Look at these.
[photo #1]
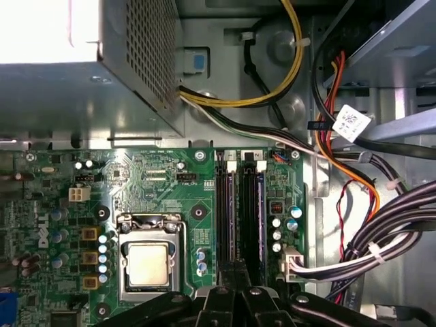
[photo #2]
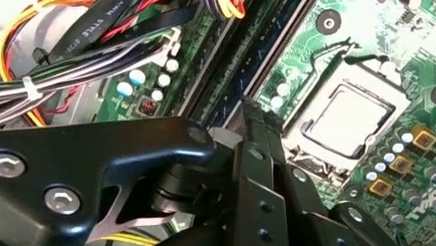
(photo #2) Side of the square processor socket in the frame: right.
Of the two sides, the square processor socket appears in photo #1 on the left.
